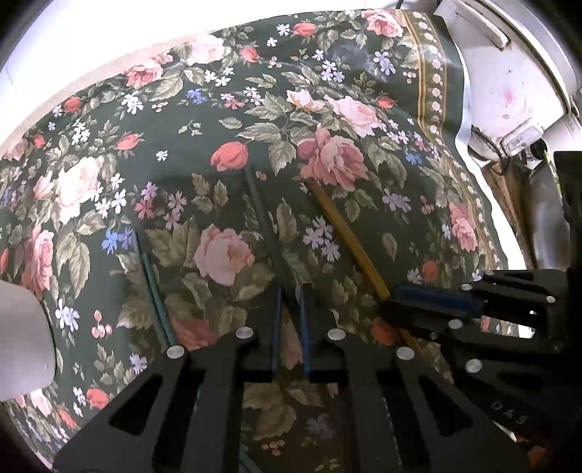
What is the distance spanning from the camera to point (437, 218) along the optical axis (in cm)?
17.1

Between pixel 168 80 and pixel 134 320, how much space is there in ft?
0.674

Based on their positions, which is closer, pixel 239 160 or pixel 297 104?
pixel 239 160

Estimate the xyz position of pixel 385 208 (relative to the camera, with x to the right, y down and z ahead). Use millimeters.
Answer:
(70, -20, 156)

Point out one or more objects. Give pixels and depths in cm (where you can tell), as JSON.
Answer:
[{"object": "teal chopstick", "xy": [155, 287], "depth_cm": 11.1}, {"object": "white appliance", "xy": [509, 73]}, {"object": "dark chopstick", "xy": [260, 211], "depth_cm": 13.8}, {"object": "floral tablecloth", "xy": [327, 109], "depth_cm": 18.4}, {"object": "yellow chopstick", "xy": [346, 237], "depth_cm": 13.8}]

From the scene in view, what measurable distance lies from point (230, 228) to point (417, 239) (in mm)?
136

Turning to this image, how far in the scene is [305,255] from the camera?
0.133 meters

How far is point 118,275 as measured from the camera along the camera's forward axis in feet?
0.350

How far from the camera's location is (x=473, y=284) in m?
0.106

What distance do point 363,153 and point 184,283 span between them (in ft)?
0.547

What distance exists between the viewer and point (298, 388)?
0.368 feet

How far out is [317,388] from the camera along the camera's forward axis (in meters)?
0.114

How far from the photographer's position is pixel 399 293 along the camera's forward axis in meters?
0.118

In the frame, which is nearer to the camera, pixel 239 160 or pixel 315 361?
pixel 315 361

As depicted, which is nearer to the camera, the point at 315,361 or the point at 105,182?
the point at 315,361

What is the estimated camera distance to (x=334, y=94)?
0.195 metres

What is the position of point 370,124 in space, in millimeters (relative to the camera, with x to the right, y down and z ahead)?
(77, -108, 192)

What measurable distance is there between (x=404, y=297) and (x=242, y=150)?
0.470 feet
